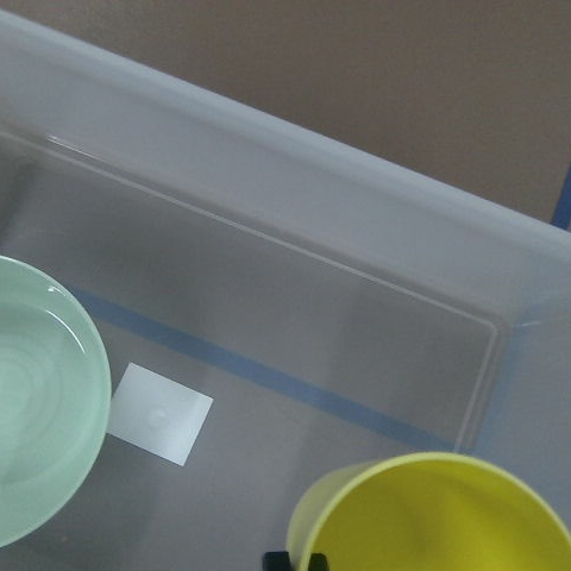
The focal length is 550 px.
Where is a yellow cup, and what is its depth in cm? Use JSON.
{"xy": [427, 510], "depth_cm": 20.9}
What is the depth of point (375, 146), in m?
0.291
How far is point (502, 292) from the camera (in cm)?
25.5
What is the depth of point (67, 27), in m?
0.289
